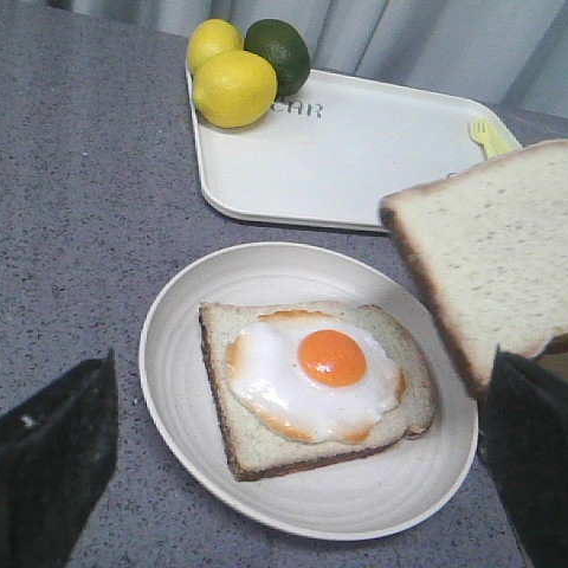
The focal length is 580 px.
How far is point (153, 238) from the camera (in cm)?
40.7
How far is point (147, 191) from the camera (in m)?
0.44
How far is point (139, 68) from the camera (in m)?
0.57
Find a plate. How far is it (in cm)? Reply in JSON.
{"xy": [378, 496], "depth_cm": 30.7}
